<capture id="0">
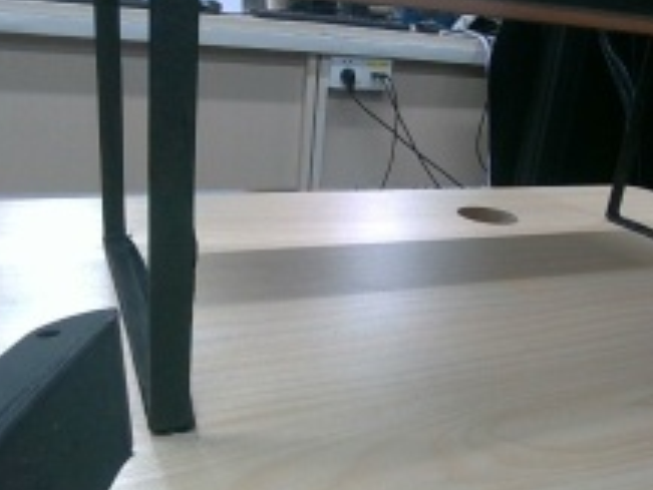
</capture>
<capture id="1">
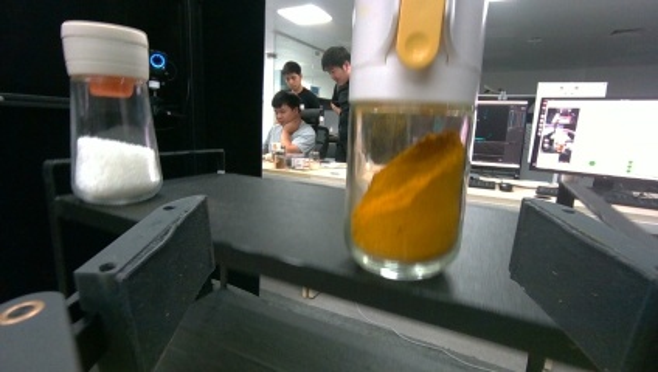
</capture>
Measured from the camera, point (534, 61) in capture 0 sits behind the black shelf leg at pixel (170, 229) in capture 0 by 1.22 metres.
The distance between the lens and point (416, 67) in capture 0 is 1.68 metres.
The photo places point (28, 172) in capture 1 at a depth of 1.05 metres.
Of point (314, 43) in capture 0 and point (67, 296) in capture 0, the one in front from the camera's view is point (67, 296) in capture 0.
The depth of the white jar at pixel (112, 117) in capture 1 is 0.27 metres.
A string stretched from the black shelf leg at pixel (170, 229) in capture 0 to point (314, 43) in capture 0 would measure 1.41 metres.
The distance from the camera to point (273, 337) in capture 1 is 0.61 metres.
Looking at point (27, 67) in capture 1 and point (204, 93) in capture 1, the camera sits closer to point (27, 67) in capture 1.
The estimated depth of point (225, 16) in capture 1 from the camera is 1.49 metres.
